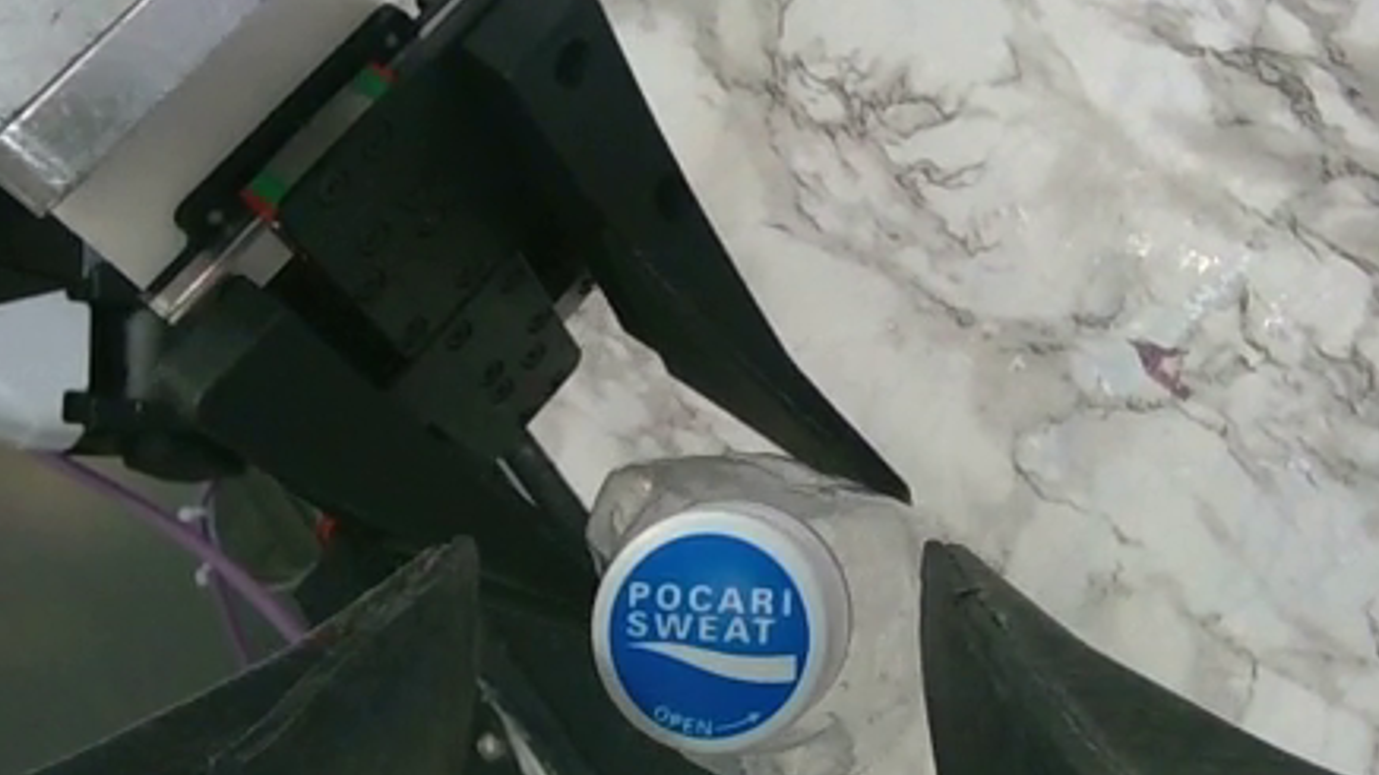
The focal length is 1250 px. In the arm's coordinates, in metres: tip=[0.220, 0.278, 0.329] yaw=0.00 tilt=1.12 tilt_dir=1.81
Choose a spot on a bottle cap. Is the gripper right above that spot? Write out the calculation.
Bottle cap: at (722, 618)
Where the gripper would land: (694, 570)
Offset right in the picture ≈ 0.004 m
Offset up in the picture ≈ -0.006 m
Picture right, in the arm's axes = (cos(yaw), sin(yaw)) = (cos(0.00), sin(0.00)) = (1.000, 0.000)
Picture up, in the arm's axes = (-sin(yaw), cos(yaw)) = (0.000, 1.000)
Move = offset right × picture right + offset up × picture up = 0.004 × (1.000, 0.000) + (-0.006) × (0.000, 1.000) = (0.004, -0.006) m
New position = tip + move = (0.220, 0.278) + (0.004, -0.006) = (0.224, 0.272) m
Length of the move = √(0.004² + (-0.006)²) = 0.007 m
Lined up (within 0.02 m)? 0.007 < 0.02, so yes
